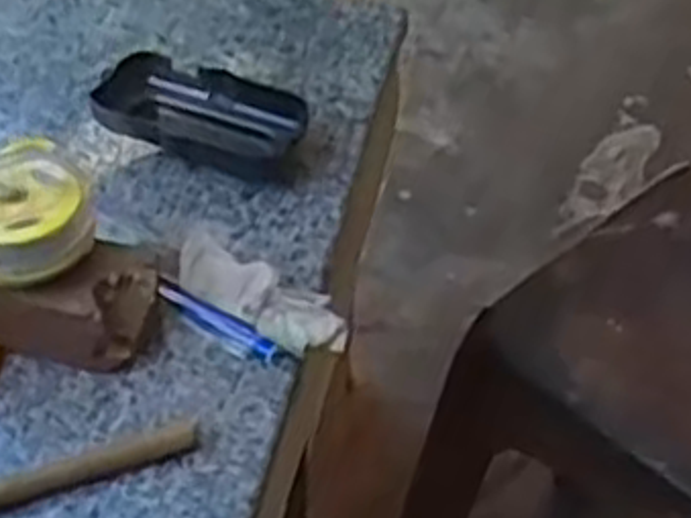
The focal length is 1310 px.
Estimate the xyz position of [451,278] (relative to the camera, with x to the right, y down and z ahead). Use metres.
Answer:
(0.114, 0.022, 1.476)

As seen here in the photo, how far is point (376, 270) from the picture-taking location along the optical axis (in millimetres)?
1456

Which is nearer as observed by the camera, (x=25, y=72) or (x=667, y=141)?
(x=25, y=72)

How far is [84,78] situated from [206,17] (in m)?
0.080

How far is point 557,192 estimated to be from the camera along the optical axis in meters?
1.577

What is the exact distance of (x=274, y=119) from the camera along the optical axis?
0.663m

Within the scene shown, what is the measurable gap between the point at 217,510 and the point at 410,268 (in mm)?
959

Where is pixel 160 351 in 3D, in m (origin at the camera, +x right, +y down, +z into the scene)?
(-0.083, 0.042, 0.580)

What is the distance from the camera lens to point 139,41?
72.9 centimetres

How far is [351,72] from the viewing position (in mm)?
712

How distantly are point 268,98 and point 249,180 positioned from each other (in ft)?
0.174

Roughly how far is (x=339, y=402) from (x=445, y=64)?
20.64 inches

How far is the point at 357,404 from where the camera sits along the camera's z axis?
1.342 m

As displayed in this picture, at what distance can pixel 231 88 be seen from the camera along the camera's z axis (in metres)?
0.681

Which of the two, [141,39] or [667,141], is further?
[667,141]

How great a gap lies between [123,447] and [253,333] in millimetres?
78

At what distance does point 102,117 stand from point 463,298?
86.1 cm

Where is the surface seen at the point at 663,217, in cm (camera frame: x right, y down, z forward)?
(20.8, -2.8, 90.5)

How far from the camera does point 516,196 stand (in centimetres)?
157.4

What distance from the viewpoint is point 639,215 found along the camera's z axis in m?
0.935

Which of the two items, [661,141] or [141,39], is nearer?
[141,39]
